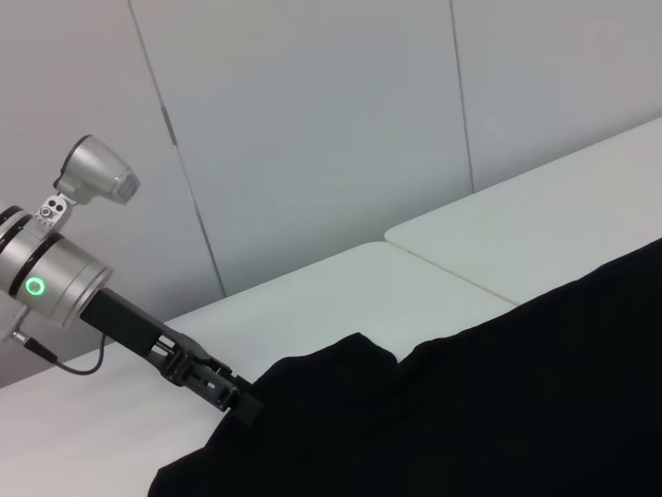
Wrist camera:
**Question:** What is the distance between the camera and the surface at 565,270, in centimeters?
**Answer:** 62.9 cm

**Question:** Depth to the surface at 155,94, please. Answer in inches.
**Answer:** 27.8 in

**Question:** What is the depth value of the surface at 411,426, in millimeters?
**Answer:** 461 mm

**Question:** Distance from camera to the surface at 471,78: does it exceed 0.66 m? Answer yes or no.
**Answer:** Yes

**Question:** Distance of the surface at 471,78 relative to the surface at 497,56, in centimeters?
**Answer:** 4.8 cm

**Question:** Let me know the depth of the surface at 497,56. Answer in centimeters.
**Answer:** 86.6 cm

